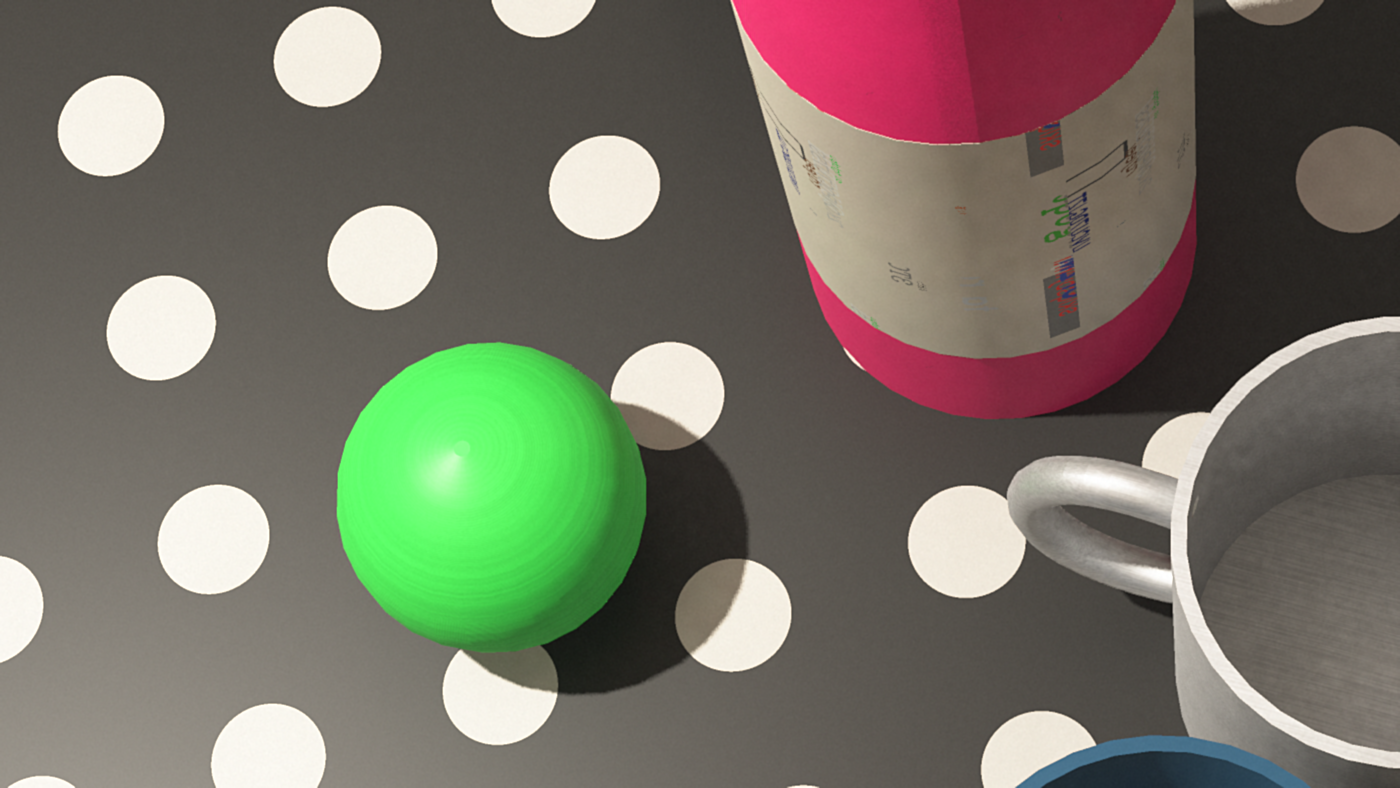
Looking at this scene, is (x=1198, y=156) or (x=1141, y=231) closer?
(x=1141, y=231)

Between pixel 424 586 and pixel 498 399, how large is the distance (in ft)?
0.138

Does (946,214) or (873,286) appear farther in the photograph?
(873,286)

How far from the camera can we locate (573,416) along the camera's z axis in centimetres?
77.3

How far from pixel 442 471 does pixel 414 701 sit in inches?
2.97

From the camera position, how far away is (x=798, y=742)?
0.802 meters

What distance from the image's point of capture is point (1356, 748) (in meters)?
0.690

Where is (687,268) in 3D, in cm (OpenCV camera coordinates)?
(-0.3, -2.9, 84.2)

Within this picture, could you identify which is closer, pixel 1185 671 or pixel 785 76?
pixel 785 76

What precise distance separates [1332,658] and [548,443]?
0.175 metres

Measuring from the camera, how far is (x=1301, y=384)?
734 mm

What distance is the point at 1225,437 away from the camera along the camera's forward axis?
0.726 meters

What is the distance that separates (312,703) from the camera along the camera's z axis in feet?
2.689

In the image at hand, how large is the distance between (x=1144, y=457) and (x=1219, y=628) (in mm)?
44

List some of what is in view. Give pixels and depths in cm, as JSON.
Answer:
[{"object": "mug", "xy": [1267, 555], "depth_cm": 79.8}]

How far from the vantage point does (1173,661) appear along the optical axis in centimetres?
79.7

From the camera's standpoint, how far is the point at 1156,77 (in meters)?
0.693

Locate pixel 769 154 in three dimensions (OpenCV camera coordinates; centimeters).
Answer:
(1.6, -5.5, 84.9)
